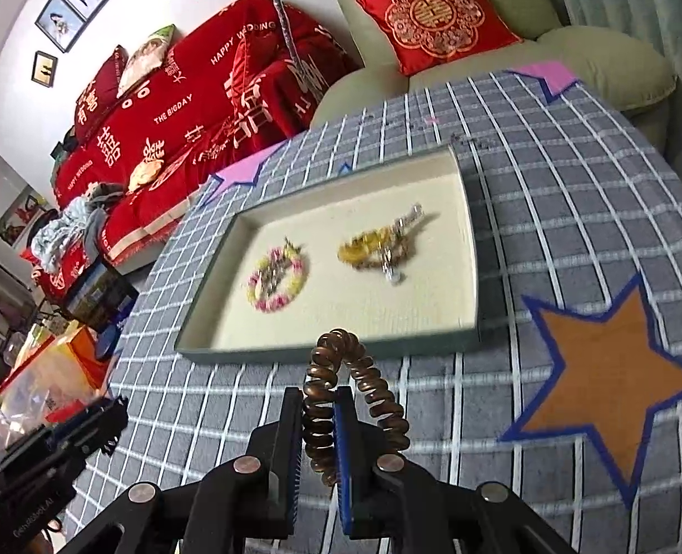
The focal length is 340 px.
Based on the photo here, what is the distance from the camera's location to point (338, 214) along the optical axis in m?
0.38

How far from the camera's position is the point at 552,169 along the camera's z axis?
286mm

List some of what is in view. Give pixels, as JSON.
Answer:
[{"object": "brown spiral coil band", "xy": [324, 371]}]

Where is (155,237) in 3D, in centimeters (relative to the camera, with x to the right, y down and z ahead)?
(-88.1, -20.7, 146.7)

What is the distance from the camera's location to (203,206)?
625mm

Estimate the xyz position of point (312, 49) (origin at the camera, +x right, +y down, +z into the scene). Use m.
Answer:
(-0.098, -0.957, 1.202)

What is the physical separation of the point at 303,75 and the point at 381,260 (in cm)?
95.3

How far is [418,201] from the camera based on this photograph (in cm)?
33.8

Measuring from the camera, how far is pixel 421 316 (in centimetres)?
25.3

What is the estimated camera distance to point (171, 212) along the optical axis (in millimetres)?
1335

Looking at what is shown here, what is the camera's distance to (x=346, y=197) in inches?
15.38

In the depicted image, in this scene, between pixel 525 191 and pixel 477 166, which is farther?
pixel 477 166

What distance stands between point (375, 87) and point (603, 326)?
0.83 meters

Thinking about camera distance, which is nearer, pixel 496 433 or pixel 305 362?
pixel 496 433

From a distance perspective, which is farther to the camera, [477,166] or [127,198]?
[127,198]

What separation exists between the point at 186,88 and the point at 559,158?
179.7cm

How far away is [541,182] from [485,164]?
6.8cm

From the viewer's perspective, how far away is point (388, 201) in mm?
359
